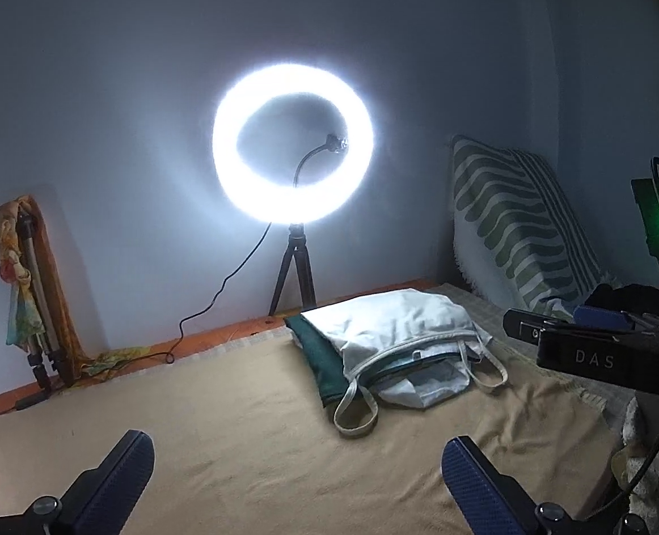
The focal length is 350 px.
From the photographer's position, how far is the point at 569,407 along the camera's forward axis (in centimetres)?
40.3

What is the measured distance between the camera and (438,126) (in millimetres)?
846

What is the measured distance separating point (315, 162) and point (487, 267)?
516 mm

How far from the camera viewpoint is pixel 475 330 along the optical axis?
524mm

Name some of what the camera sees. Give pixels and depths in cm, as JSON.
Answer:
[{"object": "tan blanket", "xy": [267, 483], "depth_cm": 31.1}, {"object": "colourful cloth", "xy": [25, 310], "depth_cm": 39.5}, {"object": "dark green garment", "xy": [319, 359], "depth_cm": 46.8}]

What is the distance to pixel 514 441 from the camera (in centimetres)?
35.5

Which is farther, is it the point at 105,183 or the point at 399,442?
the point at 105,183

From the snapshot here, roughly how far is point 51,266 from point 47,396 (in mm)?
228

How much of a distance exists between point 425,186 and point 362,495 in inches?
29.97

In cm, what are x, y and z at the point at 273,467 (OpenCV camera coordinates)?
(-6.0, 22.0, 33.5)

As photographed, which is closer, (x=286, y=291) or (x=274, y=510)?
(x=274, y=510)

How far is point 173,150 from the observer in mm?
539

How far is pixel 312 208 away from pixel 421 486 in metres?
0.476

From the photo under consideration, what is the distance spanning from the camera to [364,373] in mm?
443

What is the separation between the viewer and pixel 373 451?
1.177 feet

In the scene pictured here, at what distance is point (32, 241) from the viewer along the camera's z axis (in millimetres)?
400

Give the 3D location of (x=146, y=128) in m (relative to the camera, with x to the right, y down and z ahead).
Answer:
(-0.301, -0.252, 0.503)

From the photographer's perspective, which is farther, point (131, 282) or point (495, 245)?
point (495, 245)
